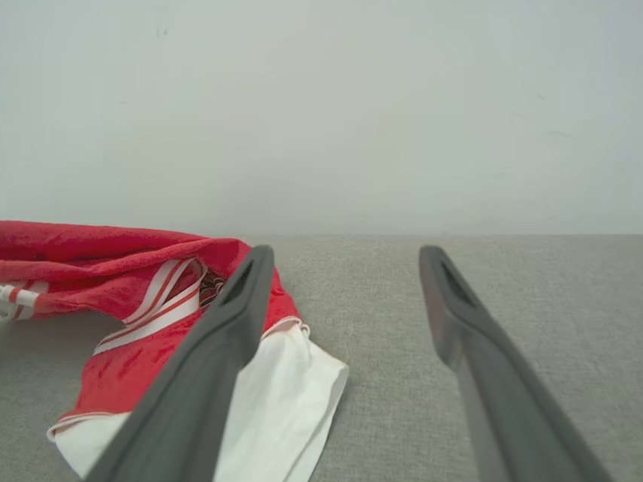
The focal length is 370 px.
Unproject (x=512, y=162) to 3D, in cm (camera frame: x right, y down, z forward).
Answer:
(27.0, -11.2, 50.1)

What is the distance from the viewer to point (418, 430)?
0.644 feet

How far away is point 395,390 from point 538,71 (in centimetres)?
44.5

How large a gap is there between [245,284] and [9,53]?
78.8 cm

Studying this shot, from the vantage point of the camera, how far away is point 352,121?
1.733ft

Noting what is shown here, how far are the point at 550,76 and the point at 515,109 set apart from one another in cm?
5.5

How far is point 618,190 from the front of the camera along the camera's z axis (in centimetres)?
48.3

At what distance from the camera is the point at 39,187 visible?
0.727 m

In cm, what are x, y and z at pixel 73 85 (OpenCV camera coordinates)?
(-40.8, -25.6, 60.8)

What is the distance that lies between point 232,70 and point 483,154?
0.382 meters

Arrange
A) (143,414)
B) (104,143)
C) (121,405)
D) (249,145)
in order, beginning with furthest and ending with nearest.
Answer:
(104,143) → (249,145) → (121,405) → (143,414)

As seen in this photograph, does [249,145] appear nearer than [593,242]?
No

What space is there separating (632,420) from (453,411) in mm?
95

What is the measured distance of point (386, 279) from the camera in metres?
0.324

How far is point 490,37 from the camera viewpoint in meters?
0.441

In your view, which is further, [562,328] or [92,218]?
[92,218]

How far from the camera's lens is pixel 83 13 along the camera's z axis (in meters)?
0.549

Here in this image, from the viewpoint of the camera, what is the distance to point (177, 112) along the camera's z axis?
1.924 feet

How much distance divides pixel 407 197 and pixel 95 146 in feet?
1.790

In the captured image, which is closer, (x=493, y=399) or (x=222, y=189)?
(x=493, y=399)

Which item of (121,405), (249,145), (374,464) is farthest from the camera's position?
(249,145)

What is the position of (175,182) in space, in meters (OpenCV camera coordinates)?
(-0.253, -0.103, 0.646)

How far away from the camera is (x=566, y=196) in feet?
1.653
